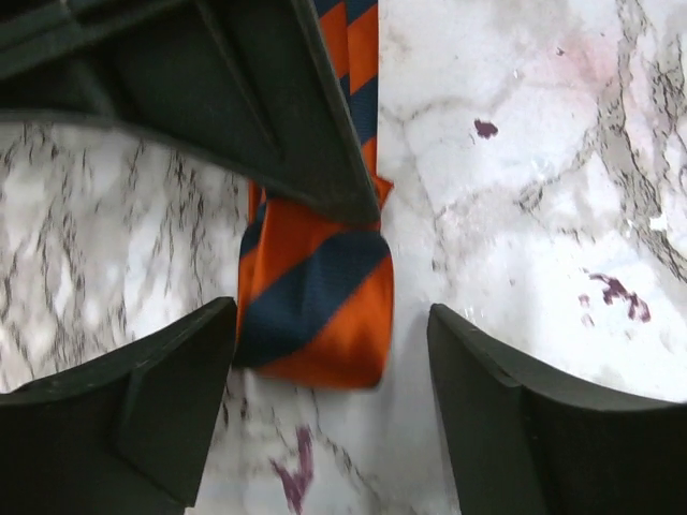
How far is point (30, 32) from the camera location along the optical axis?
9.6 cm

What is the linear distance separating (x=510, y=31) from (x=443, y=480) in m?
0.180

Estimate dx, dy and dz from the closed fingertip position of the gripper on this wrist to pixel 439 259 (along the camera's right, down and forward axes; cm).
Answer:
(4.1, -2.0, 0.9)

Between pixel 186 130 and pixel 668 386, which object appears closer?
pixel 186 130

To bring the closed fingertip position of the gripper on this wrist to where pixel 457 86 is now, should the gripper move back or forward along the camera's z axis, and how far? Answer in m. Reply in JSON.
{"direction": "forward", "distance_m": 0.023}

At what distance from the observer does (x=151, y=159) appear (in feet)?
0.539

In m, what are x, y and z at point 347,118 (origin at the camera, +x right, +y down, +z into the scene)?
(0.000, -0.042, 0.121)

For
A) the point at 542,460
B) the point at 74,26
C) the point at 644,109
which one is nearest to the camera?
the point at 542,460

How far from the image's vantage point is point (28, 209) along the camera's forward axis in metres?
0.160

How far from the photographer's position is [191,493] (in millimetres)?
110

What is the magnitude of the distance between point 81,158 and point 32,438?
14.1 centimetres

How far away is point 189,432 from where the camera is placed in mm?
109

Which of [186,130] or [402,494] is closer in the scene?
[186,130]

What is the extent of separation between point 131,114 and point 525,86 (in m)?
0.149

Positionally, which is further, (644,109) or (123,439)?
(644,109)

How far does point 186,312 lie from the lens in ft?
0.502

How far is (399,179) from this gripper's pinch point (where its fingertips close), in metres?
0.060

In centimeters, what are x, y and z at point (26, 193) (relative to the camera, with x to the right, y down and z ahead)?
(-12.4, -2.7, 16.1)

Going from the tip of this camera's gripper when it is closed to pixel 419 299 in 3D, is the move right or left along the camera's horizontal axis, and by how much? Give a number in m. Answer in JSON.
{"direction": "right", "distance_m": 0.033}

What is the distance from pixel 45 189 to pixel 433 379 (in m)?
0.164

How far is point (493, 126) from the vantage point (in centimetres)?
16.9

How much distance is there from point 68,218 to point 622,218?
0.214m

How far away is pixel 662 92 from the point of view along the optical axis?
0.173 m

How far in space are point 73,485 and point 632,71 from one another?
0.749 ft

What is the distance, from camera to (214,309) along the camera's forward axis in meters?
0.133

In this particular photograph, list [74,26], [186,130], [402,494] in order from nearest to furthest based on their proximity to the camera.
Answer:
[74,26] < [186,130] < [402,494]

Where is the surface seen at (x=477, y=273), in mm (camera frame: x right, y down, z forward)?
(49, 4, 157)
